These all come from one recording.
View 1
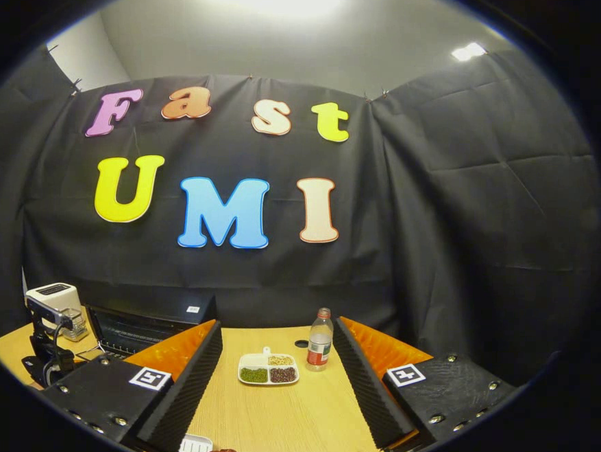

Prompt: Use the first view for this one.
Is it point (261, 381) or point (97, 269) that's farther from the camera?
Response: Point (97, 269).

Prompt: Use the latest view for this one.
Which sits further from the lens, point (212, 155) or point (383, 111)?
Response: Point (383, 111).

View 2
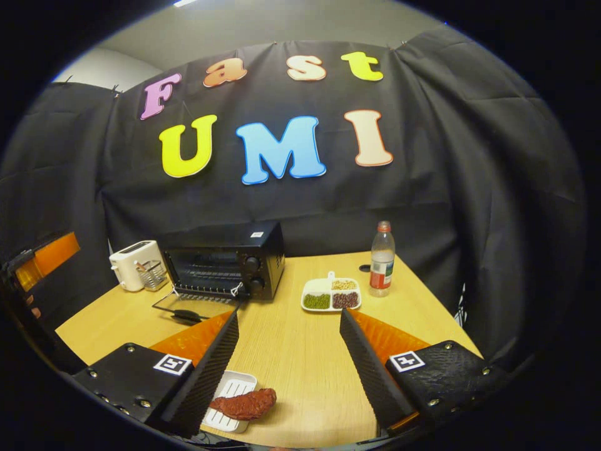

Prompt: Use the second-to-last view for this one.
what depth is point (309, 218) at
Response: 84.6 centimetres.

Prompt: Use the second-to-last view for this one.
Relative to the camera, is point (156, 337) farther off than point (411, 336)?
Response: No.

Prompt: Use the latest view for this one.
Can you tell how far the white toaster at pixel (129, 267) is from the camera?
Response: 52.0 centimetres.

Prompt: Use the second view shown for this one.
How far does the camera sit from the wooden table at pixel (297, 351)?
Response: 32.4 centimetres.

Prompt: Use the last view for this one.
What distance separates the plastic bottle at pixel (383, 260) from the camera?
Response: 45.0 centimetres.

